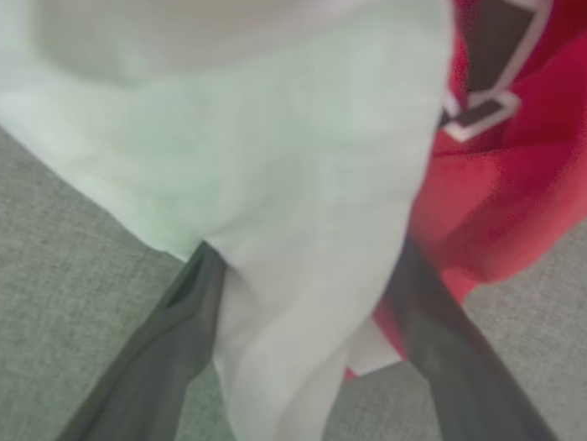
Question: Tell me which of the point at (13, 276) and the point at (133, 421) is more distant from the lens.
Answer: The point at (13, 276)

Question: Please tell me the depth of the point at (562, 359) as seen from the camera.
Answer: 10.1 centimeters

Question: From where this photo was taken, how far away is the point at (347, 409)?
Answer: 9.6 centimeters

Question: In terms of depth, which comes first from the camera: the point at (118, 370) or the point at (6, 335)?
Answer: The point at (118, 370)

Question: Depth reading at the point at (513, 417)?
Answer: 5.8 centimeters

